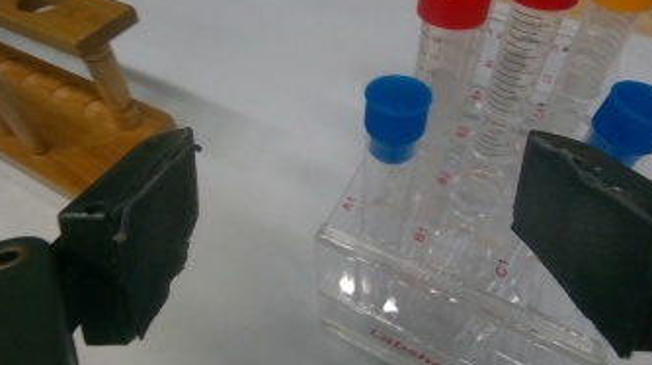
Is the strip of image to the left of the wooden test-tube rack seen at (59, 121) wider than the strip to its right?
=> no
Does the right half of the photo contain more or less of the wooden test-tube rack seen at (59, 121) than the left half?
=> less
